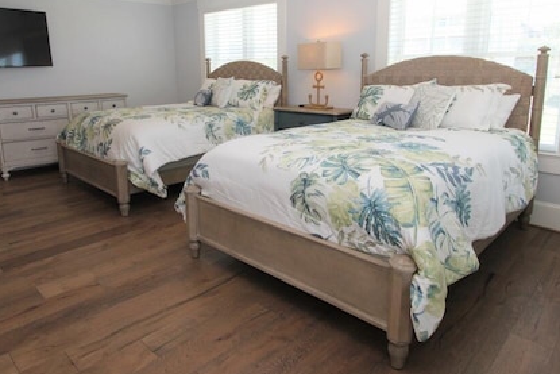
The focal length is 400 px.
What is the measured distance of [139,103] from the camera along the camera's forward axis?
6.11 meters

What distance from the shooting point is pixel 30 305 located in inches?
89.4

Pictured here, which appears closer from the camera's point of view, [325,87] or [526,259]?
[526,259]

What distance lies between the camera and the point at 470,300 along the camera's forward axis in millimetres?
2331

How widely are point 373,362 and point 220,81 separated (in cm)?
384

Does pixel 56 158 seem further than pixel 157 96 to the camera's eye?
No

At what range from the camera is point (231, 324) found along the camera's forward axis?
6.95 ft

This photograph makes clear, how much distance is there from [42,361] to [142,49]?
16.8 ft

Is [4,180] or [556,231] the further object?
[4,180]

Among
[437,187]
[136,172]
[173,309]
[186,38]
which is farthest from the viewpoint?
[186,38]

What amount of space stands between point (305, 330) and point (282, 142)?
3.41ft

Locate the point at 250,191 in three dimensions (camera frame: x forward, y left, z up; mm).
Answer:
(2273, 168, -17)

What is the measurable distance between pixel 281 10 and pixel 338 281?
371cm

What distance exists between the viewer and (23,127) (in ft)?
15.3

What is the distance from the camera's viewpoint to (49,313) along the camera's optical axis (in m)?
2.20

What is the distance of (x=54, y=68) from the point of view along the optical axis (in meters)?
5.15

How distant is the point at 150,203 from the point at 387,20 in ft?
9.48

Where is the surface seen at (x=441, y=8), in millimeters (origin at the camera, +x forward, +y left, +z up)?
(3470, -1427, 1576)

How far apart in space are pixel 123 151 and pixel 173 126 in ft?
1.66

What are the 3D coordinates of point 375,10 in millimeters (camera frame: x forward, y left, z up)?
(3845, -938, 1738)

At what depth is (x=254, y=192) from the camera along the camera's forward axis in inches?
88.7

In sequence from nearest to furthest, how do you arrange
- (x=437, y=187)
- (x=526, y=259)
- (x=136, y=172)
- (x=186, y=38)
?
1. (x=437, y=187)
2. (x=526, y=259)
3. (x=136, y=172)
4. (x=186, y=38)

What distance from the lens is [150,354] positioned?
6.26 feet
